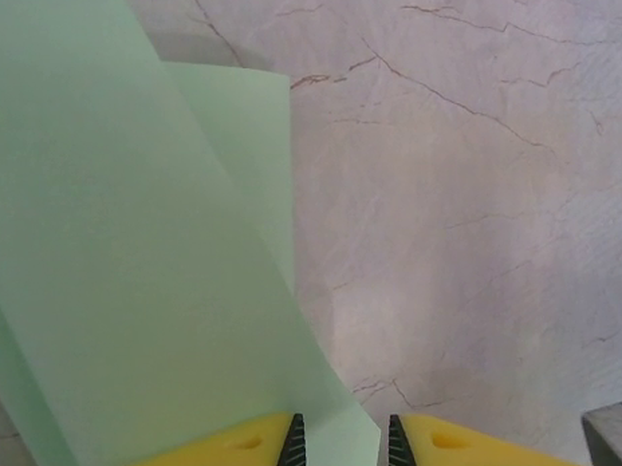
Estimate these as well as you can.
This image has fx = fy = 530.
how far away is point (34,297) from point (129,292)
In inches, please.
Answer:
0.6 inches
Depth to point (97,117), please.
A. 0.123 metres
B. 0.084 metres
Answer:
B. 0.084 metres
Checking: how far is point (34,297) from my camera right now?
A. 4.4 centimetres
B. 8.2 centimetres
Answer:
B. 8.2 centimetres
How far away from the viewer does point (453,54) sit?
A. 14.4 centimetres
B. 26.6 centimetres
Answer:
A. 14.4 centimetres
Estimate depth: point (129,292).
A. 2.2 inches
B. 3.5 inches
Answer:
B. 3.5 inches
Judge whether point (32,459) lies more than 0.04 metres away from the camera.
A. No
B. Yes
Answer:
B. Yes
